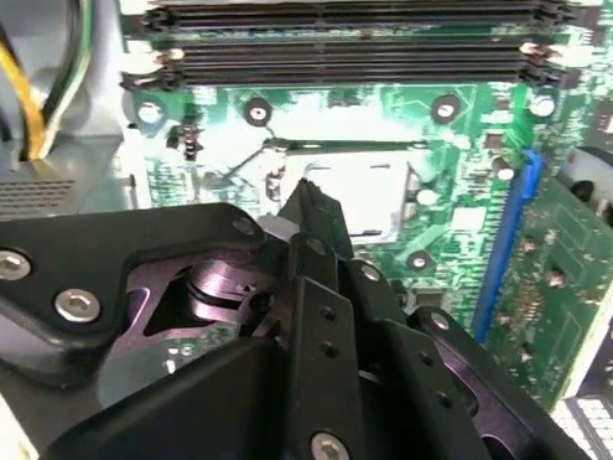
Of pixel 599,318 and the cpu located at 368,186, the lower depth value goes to pixel 599,318.
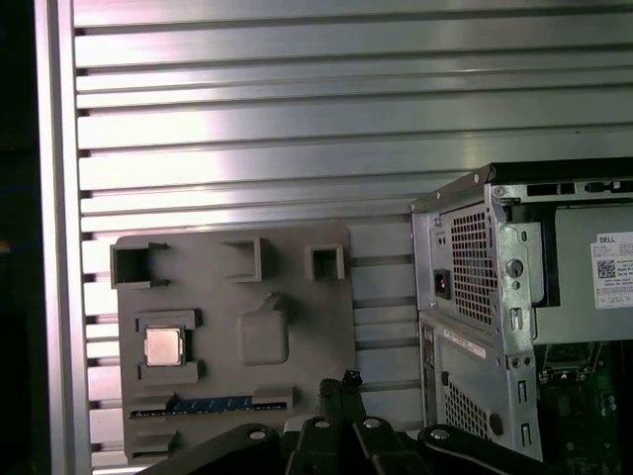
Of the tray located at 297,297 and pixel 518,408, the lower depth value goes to pixel 518,408.
